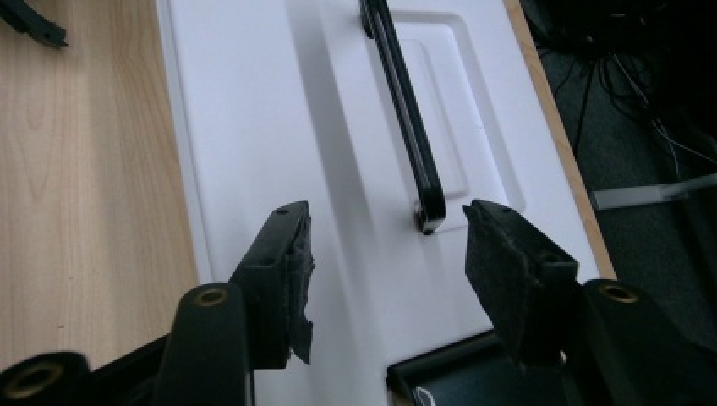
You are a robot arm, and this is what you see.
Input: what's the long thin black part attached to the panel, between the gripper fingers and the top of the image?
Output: a handle
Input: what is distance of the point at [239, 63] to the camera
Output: Its depth is about 14.7 cm.
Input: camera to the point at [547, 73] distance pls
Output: Maybe 139.0 cm.
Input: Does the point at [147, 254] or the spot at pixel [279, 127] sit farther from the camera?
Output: The point at [147, 254] lies farther out.
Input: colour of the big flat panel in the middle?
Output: white
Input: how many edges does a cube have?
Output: 12
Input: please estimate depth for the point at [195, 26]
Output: It's 14.4 cm away.
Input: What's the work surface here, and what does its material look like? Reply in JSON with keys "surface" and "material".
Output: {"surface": "table", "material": "light wood"}
